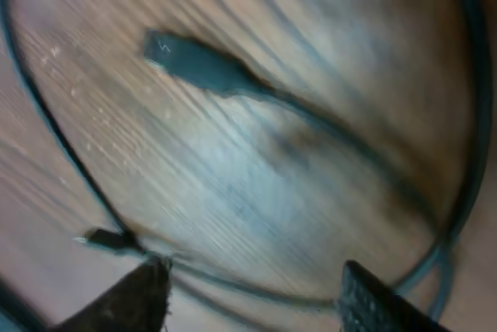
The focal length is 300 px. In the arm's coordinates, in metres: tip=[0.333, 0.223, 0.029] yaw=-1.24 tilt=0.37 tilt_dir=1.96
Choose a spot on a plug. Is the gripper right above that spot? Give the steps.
Plug: at (197, 63)
Where the gripper would land: (289, 213)
Offset right in the picture ~ -0.038 m
Offset up in the picture ~ 0.059 m
Picture right, in the arm's axes = (cos(yaw), sin(yaw)) = (cos(-1.24), sin(-1.24)) = (0.325, -0.946)
Picture up, in the arm's axes = (-sin(yaw), cos(yaw)) = (0.946, 0.325)
Move = offset right * picture right + offset up * picture up = -0.038 * (0.325, -0.946) + 0.059 * (0.946, 0.325) = (0.043, 0.055) m
Target = tip + move = (0.333, 0.223) + (0.043, 0.055) = (0.376, 0.278) m
Distance to move = sqrt(0.043**2 + 0.055**2) = 0.070 m
Lined up (within 0.02 m)? 0.070 >= 0.02, so no
